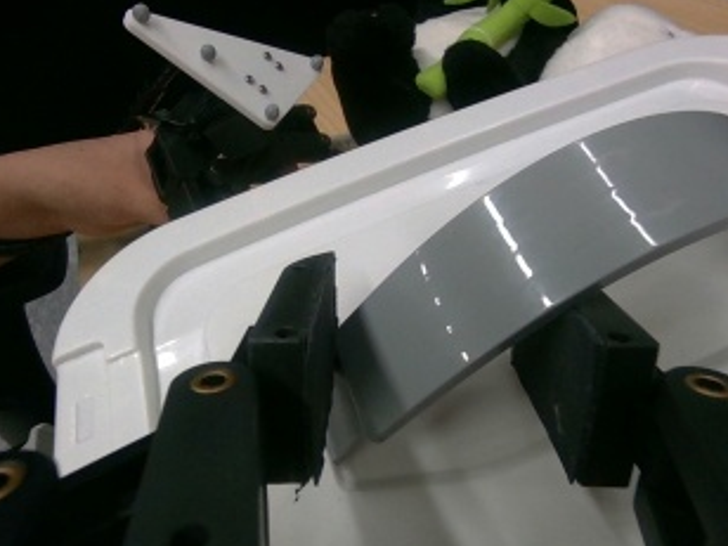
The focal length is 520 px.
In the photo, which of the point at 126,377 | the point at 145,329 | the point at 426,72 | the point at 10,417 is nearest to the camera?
the point at 126,377

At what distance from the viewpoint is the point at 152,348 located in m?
0.143

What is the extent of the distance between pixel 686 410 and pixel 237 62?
228mm

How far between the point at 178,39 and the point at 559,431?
21.3 cm

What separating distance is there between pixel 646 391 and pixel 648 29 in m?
0.233

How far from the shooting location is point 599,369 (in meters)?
0.070

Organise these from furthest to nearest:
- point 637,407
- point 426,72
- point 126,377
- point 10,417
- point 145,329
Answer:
1. point 10,417
2. point 426,72
3. point 145,329
4. point 126,377
5. point 637,407

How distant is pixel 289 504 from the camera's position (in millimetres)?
99

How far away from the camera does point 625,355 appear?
0.068 metres

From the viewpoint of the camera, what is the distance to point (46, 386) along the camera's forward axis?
0.523m

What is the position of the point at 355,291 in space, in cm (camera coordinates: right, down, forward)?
(-0.2, 0.6, 15.3)

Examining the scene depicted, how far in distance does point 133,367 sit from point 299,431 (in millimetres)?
67

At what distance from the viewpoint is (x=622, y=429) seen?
0.238 feet

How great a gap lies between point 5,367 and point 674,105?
0.548 m

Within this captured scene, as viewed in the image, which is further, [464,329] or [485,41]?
[485,41]

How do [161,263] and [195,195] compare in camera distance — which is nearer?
[161,263]

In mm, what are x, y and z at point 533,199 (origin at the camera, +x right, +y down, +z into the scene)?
(28, -12, 83)

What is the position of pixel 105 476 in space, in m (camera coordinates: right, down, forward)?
(-0.032, 0.025, 0.064)

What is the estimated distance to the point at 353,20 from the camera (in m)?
0.261

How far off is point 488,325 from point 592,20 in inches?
9.60

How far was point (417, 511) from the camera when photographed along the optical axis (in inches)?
3.76

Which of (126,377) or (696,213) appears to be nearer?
(696,213)

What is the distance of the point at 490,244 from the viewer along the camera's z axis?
8.3 cm
